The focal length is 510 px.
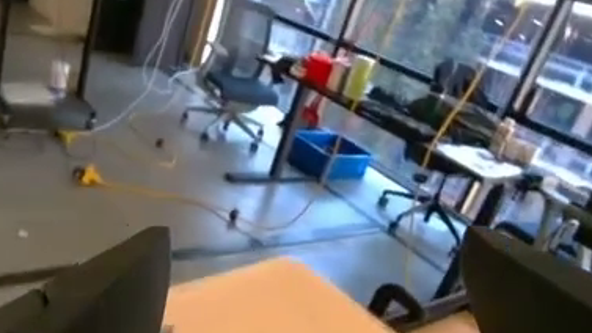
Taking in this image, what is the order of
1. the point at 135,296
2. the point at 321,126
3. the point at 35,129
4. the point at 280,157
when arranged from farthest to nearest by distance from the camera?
the point at 321,126 → the point at 280,157 → the point at 35,129 → the point at 135,296

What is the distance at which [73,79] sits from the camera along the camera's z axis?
3270mm

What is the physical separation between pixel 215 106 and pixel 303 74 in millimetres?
1597

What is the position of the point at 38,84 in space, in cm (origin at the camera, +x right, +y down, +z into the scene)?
(-158.8, -50.8, 300.5)

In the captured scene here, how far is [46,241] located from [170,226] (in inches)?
23.03

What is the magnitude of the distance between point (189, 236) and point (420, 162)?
43.36 inches

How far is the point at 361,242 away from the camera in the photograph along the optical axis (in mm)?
2953

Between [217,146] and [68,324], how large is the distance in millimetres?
3509

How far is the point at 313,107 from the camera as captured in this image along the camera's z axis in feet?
12.323

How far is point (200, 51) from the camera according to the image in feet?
14.777

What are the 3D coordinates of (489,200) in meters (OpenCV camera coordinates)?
(0.862, 0.151, 2.349)

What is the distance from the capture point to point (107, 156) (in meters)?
2.828

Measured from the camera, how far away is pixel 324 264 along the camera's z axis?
2.580 metres

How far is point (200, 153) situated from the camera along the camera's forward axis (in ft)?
10.854

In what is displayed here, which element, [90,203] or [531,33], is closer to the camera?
[90,203]

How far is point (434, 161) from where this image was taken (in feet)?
7.033

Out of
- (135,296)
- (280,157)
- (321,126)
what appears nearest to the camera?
(135,296)

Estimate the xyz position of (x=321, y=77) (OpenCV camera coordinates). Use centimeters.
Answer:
(12.3, -45.4, 261.8)

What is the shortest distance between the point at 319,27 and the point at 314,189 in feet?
5.284

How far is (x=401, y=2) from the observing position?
3907mm

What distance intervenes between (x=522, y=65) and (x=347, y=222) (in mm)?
1582

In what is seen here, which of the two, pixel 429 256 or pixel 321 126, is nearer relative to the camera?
pixel 429 256

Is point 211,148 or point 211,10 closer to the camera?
point 211,148
